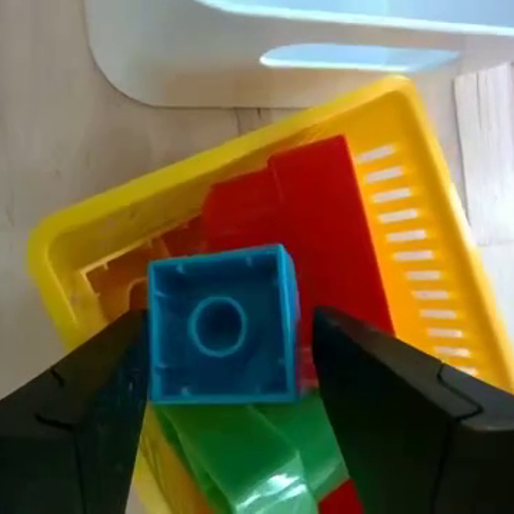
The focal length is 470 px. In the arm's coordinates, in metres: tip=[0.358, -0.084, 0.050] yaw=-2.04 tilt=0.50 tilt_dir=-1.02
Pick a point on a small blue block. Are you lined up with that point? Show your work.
Small blue block: at (222, 294)
Where the gripper would land: (241, 334)
Gap right in the image ≈ -0.007 m
Gap up in the image ≈ 0.009 m
Image right, in the arm's axes = (cos(yaw), sin(yaw)) = (cos(-2.04), sin(-2.04)) = (-0.452, -0.892)
Image up, in the arm's axes = (-sin(yaw), cos(yaw)) = (0.892, -0.452)
Move = gap right · image right + gap up · image up = -0.007 · (-0.452, -0.892) + 0.009 · (0.892, -0.452) = (0.011, 0.002) m
Goal = tip + move = (0.358, -0.084) + (0.011, 0.002) = (0.369, -0.082) m
Length of the move = √(0.011² + 0.002²) = 0.011 m
Lined up (within 0.02 m)? 0.011 < 0.02, so yes
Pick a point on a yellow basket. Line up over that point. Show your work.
Yellow basket: at (130, 227)
Where the gripper would land: (241, 334)
Gap right in the image ≈ -0.024 m
Gap up in the image ≈ 0.026 m
Image right, in the arm's axes = (cos(yaw), sin(yaw)) = (cos(-2.04), sin(-2.04)) = (-0.452, -0.892)
Image up, in the arm's axes = (-sin(yaw), cos(yaw)) = (0.892, -0.452)
Move = gap right · image right + gap up · image up = -0.024 · (-0.452, -0.892) + 0.026 · (0.892, -0.452) = (0.034, 0.010) m
Goal = tip + move = (0.358, -0.084) + (0.034, 0.010) = (0.392, -0.074) m
Length of the move = √(0.034² + 0.010²) = 0.035 m
Lined up before the move (within 0.02 m)? 0.035 ≥ 0.02, so no
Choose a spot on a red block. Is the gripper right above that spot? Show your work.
Red block: at (291, 204)
Where the gripper would land: (241, 334)
Gap right in the image ≈ 0.012 m
Gap up in the image ≈ 0.031 m
Image right, in the arm's axes = (cos(yaw), sin(yaw)) = (cos(-2.04), sin(-2.04)) = (-0.452, -0.892)
Image up, in the arm's axes = (-sin(yaw), cos(yaw)) = (0.892, -0.452)
Move = gap right · image right + gap up · image up = 0.012 · (-0.452, -0.892) + 0.031 · (0.892, -0.452) = (0.022, -0.025) m
Goal = tip + move = (0.358, -0.084) + (0.022, -0.025) = (0.380, -0.109) m
Length of the move = √(0.022² + (-0.025)²) = 0.033 m
Lined up (within 0.02 m)? 0.033 ≥ 0.02, so no
